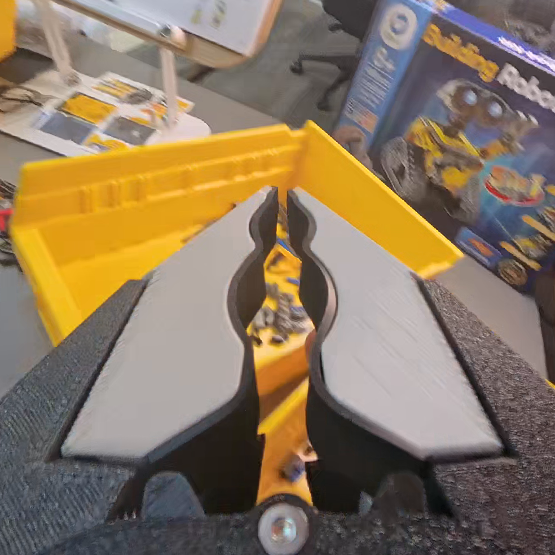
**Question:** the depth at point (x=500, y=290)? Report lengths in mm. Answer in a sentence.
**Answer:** Point (x=500, y=290) is at a depth of 525 mm.

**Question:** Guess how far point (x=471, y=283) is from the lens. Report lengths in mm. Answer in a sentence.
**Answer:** The estimated depth of point (x=471, y=283) from the camera is 521 mm.

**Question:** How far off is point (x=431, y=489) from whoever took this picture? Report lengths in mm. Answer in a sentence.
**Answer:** Along the camera's viewing axis, point (x=431, y=489) is 63 mm out.

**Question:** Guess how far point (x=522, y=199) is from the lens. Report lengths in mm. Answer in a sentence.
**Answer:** In camera coordinates, point (x=522, y=199) has a depth of 475 mm.

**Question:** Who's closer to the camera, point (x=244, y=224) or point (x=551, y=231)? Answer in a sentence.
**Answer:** Between point (x=244, y=224) and point (x=551, y=231), the one that comes first in depth is point (x=244, y=224).

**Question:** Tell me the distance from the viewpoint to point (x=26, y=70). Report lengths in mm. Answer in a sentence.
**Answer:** In camera coordinates, point (x=26, y=70) has a depth of 577 mm.

